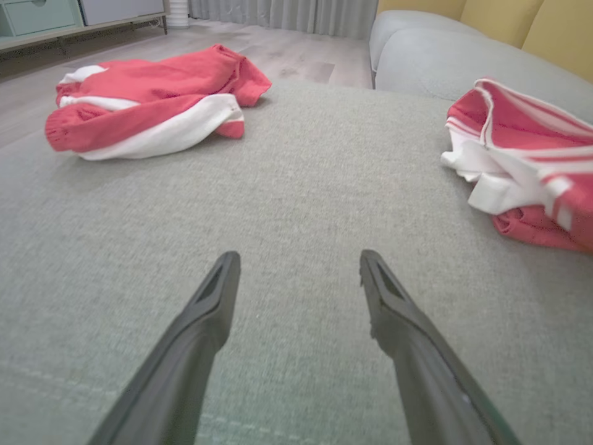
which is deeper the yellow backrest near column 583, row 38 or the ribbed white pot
ribbed white pot
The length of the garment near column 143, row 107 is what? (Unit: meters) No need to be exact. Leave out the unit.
0.20
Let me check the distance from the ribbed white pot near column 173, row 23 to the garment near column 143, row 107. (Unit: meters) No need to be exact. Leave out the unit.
3.26
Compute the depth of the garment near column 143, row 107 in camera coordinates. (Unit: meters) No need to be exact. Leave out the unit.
0.22
